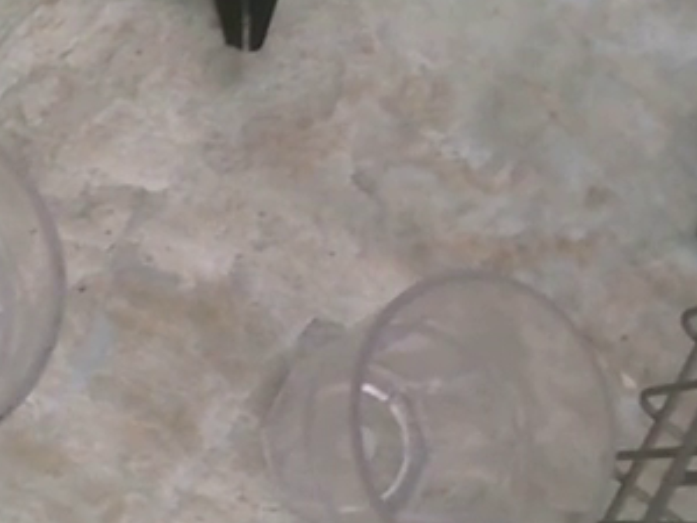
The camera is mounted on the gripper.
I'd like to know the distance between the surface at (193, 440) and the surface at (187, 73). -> 0.132 m
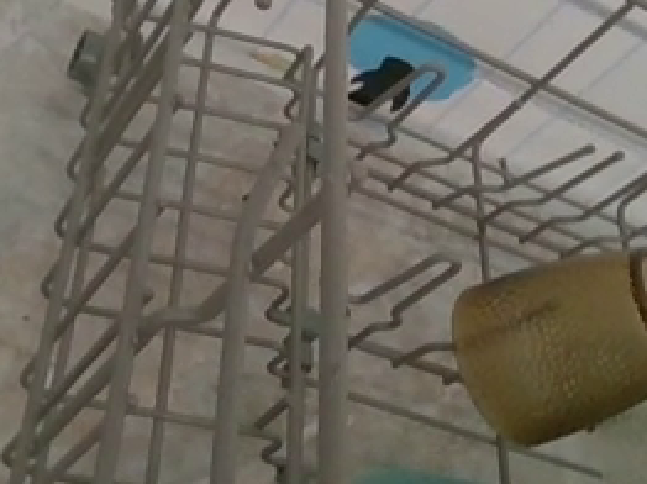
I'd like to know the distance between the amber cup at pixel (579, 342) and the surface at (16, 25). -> 0.308 m
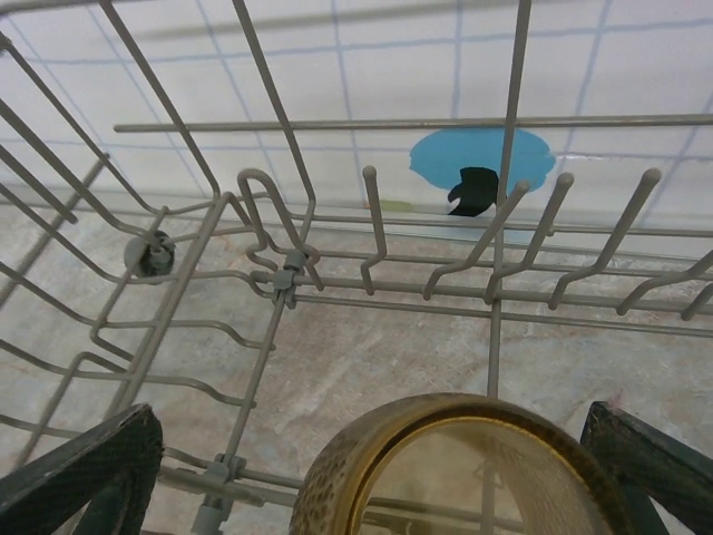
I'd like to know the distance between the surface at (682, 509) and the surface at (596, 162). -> 0.235 m
